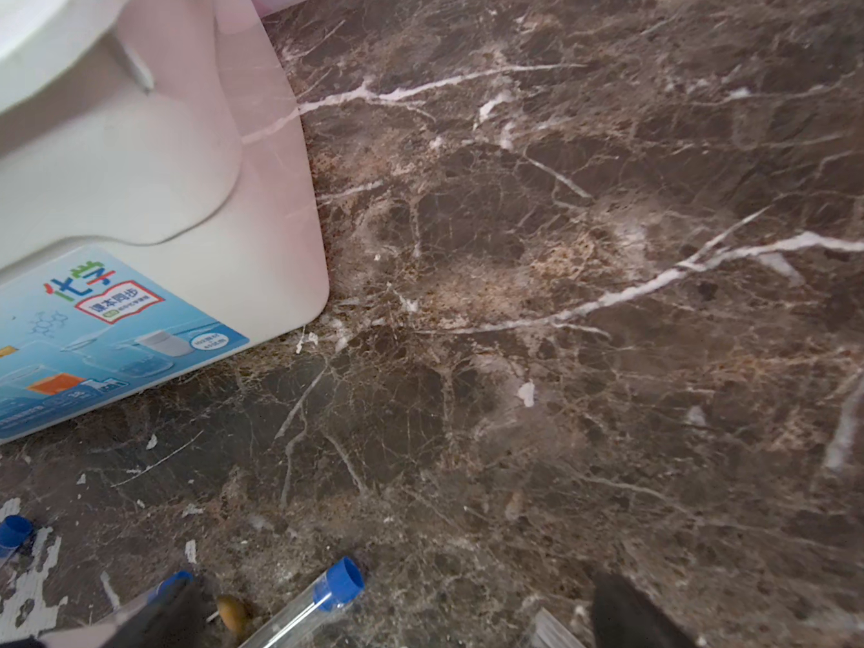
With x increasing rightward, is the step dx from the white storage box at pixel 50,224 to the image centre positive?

yes

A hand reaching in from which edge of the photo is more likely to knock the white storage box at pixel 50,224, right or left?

left

